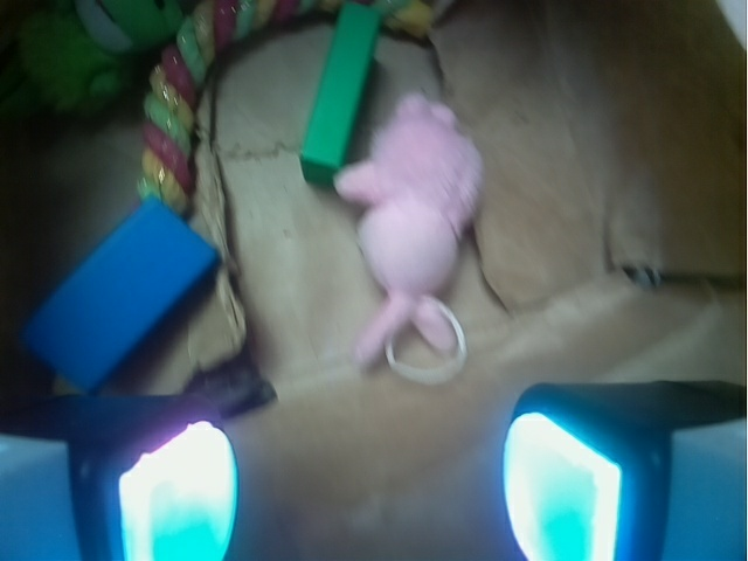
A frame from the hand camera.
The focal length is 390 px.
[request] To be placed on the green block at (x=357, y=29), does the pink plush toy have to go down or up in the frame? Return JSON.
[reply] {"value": "up"}
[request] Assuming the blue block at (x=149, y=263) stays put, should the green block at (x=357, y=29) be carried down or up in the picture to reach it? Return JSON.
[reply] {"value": "down"}
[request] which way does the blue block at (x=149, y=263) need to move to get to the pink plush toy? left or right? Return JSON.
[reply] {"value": "right"}
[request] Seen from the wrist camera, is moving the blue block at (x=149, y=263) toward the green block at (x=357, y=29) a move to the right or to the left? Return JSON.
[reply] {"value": "right"}
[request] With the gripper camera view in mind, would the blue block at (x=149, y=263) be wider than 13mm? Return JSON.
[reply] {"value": true}
